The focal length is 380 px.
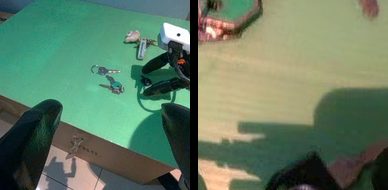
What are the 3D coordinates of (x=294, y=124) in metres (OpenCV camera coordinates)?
(0.000, 0.009, 0.115)

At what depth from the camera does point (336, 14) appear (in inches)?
5.08

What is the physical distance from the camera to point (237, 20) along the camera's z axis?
4.89 inches

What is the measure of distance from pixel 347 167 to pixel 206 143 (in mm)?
43

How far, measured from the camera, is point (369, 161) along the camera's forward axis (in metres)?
0.11

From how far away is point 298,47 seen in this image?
124mm

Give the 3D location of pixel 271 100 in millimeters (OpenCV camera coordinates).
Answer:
(-7, 2, 117)

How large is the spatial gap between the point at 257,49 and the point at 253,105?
0.02 meters

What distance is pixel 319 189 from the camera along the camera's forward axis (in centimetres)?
10.6

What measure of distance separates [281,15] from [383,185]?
63mm

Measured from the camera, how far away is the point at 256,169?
4.29 inches

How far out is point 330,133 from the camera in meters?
0.11

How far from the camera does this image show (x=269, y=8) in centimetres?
12.9

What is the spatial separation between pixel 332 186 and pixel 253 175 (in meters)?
0.02

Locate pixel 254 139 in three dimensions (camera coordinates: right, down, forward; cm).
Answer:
(-1.2, 1.4, 11.2)

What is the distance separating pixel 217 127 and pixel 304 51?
1.46 inches

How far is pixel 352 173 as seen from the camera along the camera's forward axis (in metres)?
0.11

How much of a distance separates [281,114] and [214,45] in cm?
3.2
